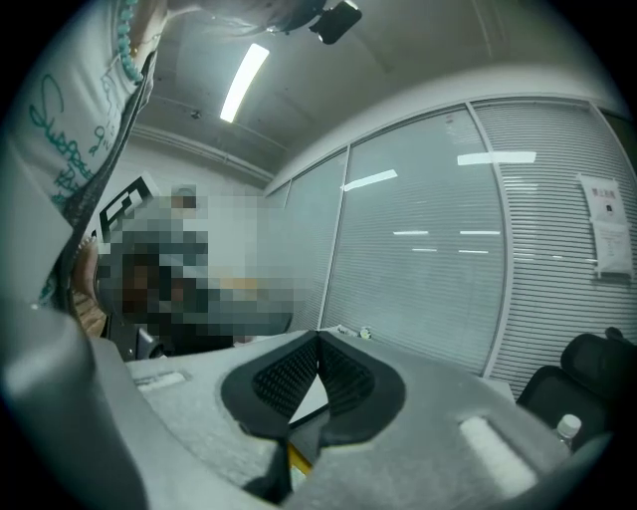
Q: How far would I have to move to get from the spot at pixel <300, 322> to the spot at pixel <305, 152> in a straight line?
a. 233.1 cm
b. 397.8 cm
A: a
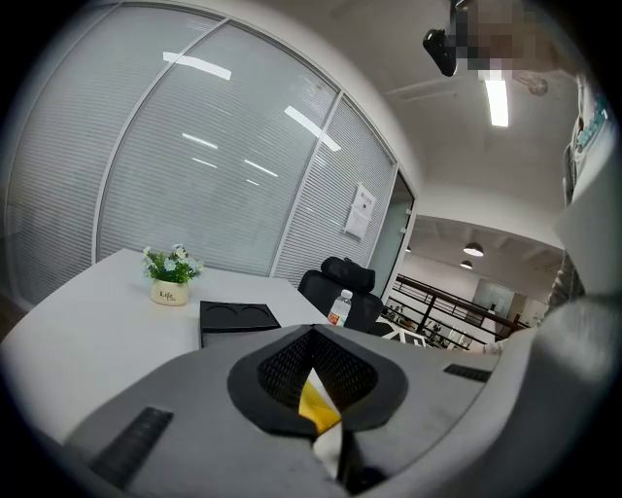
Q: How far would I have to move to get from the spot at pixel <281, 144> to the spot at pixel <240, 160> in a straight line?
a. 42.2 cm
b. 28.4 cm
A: b
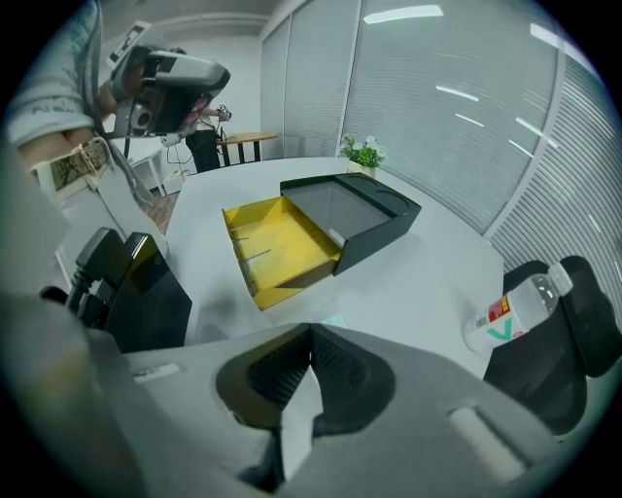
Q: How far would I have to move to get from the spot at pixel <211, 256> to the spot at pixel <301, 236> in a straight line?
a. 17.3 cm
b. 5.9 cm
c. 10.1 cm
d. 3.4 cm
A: a
